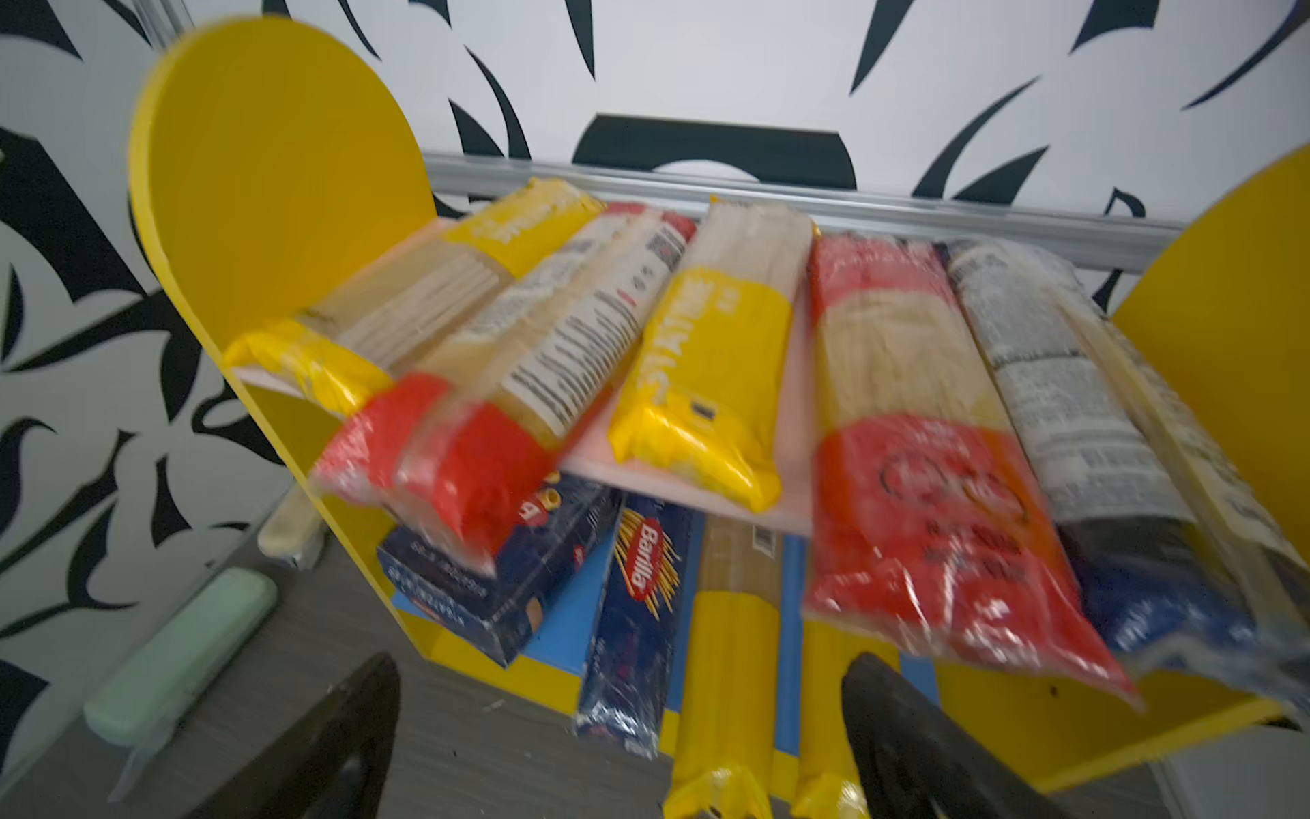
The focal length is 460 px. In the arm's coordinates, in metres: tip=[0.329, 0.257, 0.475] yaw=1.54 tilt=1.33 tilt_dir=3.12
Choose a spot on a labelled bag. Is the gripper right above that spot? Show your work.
Labelled bag: at (338, 351)
Going straight down, the gripper lands at: (624, 709)
Offset right in the picture ≈ -0.132 m
Offset up in the picture ≈ 0.142 m
Picture right, in the arm's axes = (cos(yaw), sin(yaw)) = (cos(1.54), sin(1.54)) = (0.031, 1.000)
Picture up, in the arm's axes = (-sin(yaw), cos(yaw)) = (-1.000, 0.031)
Move = offset right * picture right + offset up * picture up = -0.132 * (0.031, 1.000) + 0.142 * (-1.000, 0.031) = (-0.146, -0.128) m
Target = tip + move = (0.329, 0.257) + (-0.146, -0.128) = (0.183, 0.129) m
Distance to move = sqrt((-0.146)^2 + (-0.128)^2) = 0.194 m
Lined up (within 0.02 m)? 0.194 >= 0.02, so no
